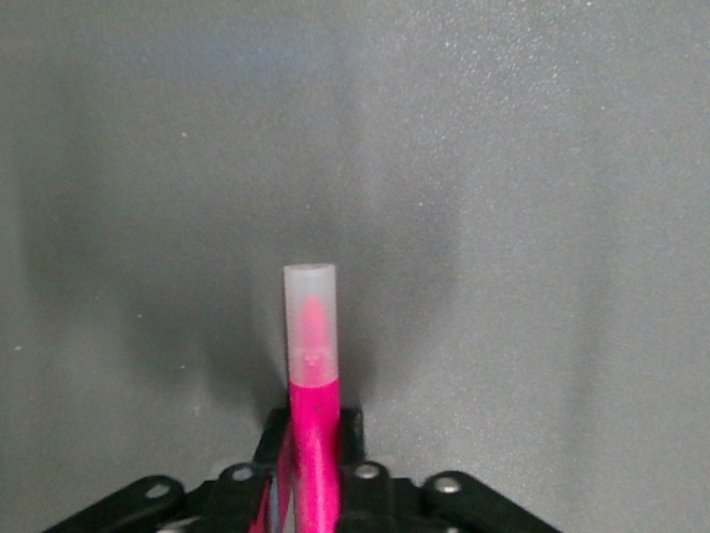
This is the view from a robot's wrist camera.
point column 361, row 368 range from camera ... 15.4 cm
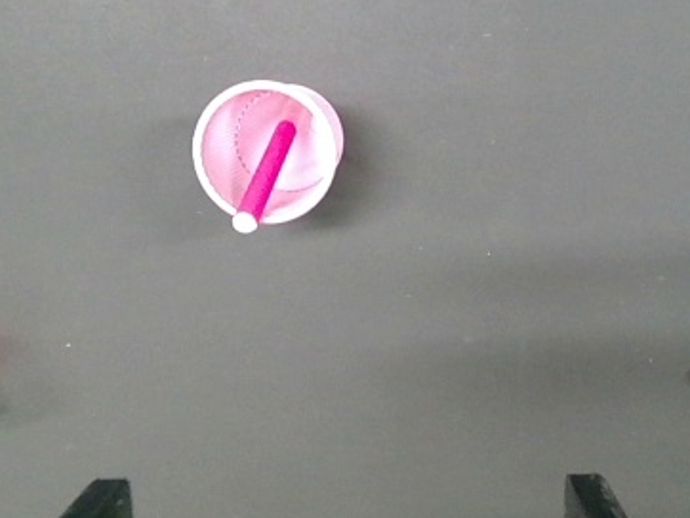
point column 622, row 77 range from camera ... 52.6 cm
